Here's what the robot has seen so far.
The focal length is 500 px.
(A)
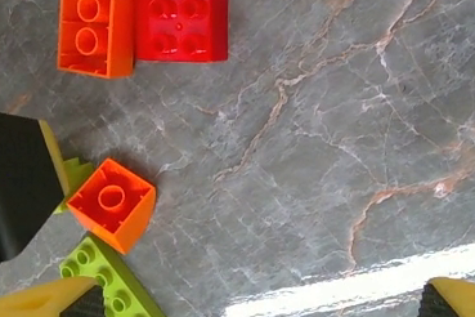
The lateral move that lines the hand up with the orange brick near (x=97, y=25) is 79 mm left.
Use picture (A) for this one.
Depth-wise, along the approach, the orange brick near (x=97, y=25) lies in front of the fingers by 168 mm.
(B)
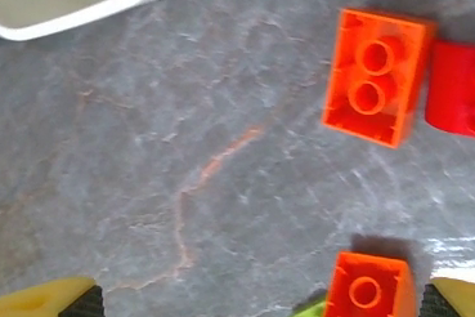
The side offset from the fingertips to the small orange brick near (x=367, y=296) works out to 46 mm right.
